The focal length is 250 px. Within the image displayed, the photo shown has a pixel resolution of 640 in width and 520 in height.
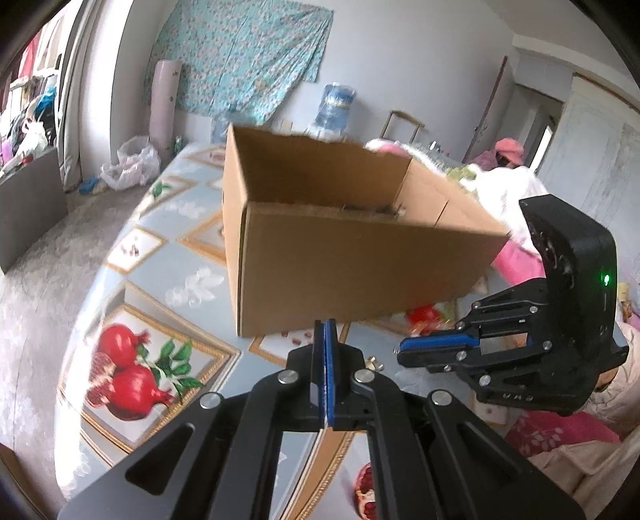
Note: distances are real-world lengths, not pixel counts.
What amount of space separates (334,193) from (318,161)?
0.213 ft

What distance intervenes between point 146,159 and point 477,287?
167.5 cm

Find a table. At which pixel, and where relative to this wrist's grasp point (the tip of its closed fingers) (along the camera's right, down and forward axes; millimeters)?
[192,248], offset (-138, -57, 109)

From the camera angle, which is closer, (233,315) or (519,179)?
(233,315)

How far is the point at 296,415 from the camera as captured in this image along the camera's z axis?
68mm

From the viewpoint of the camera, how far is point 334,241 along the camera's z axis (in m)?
0.139

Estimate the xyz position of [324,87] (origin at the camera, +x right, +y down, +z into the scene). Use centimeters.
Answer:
(3.1, -151.4, 163.4)

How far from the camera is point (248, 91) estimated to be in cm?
149.4

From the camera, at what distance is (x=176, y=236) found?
9.65 inches

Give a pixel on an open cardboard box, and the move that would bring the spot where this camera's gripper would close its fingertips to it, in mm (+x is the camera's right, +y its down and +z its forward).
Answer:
(344, 256), offset (15, -43, 22)

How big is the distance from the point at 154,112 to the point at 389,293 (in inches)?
76.91

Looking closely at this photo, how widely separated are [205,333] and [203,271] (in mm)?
70

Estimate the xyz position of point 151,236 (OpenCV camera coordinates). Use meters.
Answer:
(-0.195, -0.038, 0.233)

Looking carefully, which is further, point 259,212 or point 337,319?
point 337,319

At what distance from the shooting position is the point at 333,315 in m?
0.201

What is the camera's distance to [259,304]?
160 millimetres

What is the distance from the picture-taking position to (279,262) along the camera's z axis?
5.43 inches

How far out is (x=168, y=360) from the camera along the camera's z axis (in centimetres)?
14.8

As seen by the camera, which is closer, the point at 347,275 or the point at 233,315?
the point at 347,275
